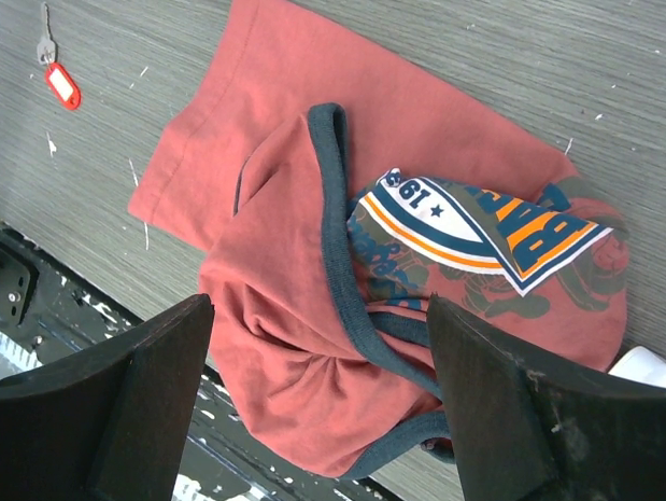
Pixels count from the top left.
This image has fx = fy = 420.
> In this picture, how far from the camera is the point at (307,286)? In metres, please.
The camera is 0.242 m from the point at (307,286).
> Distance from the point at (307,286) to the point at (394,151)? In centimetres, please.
~10.7 cm
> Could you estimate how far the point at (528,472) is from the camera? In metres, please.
About 0.077 m from the camera.
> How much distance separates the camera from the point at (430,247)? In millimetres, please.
235 mm from the camera.
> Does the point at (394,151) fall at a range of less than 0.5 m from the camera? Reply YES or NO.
YES
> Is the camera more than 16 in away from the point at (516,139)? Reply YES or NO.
NO
